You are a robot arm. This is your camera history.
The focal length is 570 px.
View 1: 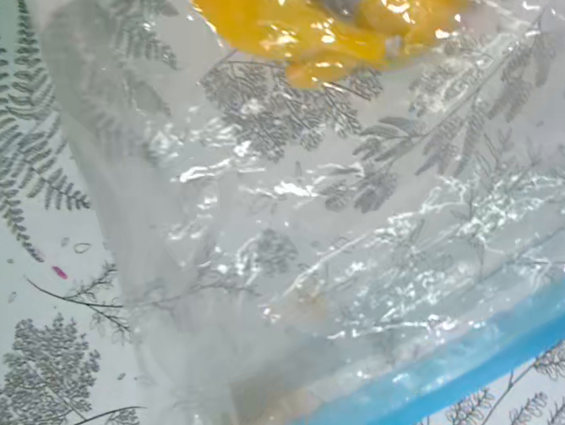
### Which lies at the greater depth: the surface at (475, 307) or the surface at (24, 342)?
The surface at (24, 342) is the farther one.

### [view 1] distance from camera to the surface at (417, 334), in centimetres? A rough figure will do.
Looks like 21 centimeters.

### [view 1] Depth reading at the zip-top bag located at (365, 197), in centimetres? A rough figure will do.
22 centimeters from the camera.

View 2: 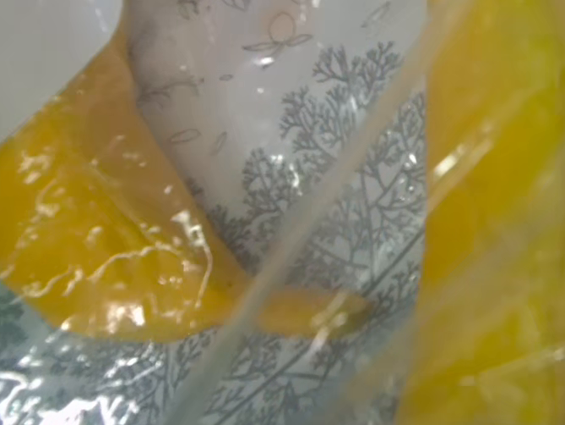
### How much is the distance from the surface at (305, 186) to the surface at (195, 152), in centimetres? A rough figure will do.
Estimated: 3 centimeters.

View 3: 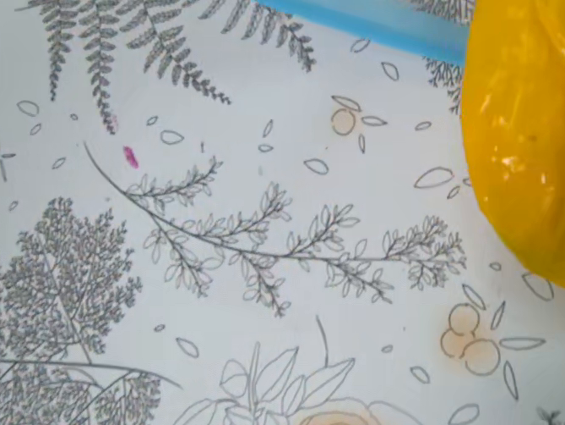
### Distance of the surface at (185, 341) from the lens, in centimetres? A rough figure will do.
It's about 19 centimeters away.

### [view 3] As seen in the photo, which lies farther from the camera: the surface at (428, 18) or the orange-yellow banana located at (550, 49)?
The surface at (428, 18) is more distant.

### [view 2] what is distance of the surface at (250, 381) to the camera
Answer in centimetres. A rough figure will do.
Estimated at 13 centimeters.

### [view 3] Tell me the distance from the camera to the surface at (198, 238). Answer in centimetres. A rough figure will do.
19 centimeters, roughly.

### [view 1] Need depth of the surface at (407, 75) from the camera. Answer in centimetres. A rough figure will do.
Approximately 21 centimeters.

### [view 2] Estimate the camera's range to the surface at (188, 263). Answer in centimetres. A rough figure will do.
It's about 14 centimeters away.

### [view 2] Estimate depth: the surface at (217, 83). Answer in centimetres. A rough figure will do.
I'd estimate 14 centimeters.

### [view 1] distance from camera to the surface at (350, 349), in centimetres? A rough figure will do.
The surface at (350, 349) sits about 23 centimeters away.

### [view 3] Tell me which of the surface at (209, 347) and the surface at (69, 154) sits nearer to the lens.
the surface at (209, 347)

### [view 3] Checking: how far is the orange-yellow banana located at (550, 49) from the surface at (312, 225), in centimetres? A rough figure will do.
Roughly 8 centimeters in a straight line.

